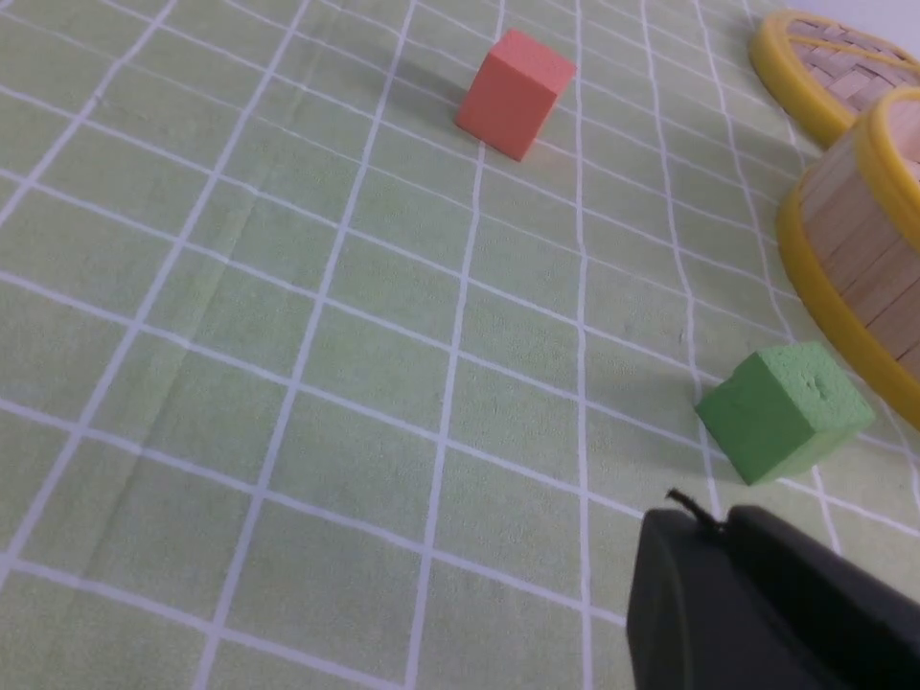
(1) teleop here, will the green cube fit between the pads at 1 inch open?
Solution: Nope
